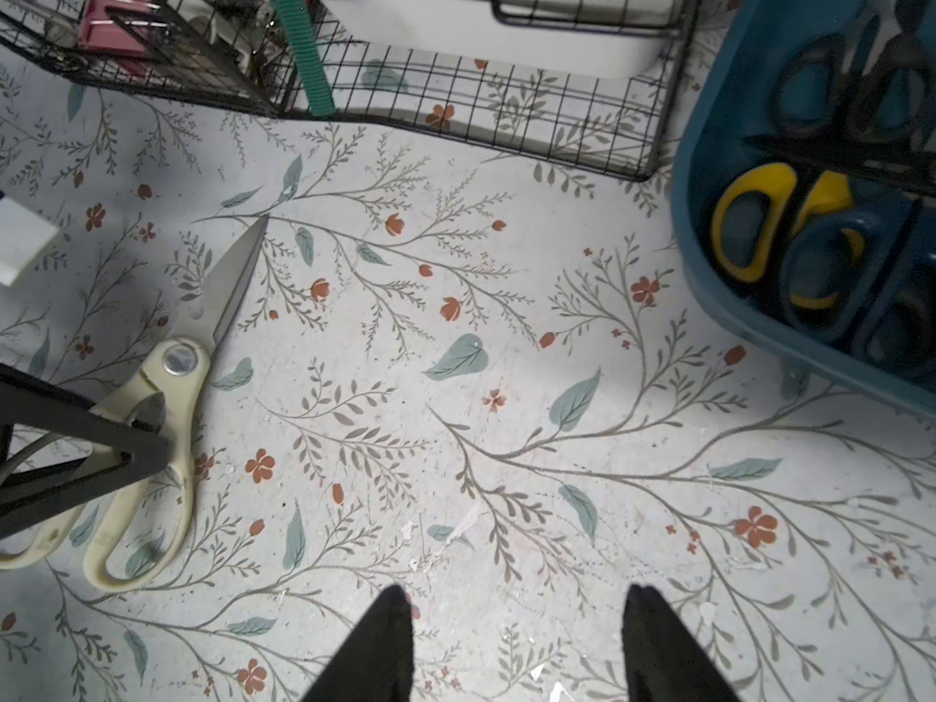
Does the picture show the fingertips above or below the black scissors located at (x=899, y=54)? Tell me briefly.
The fingertips appear below the black scissors located at (x=899, y=54) in the picture.

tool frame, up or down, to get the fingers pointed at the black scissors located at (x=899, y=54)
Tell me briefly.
Go up.

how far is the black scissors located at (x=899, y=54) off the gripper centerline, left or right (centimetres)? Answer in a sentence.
In the left-right direction, the black scissors located at (x=899, y=54) is displaced from the claw by 15.0cm right.

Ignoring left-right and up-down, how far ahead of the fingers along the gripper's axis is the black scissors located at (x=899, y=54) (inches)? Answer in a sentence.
The along-axis distance from the fingertips to the black scissors located at (x=899, y=54) works out to 6.5in.

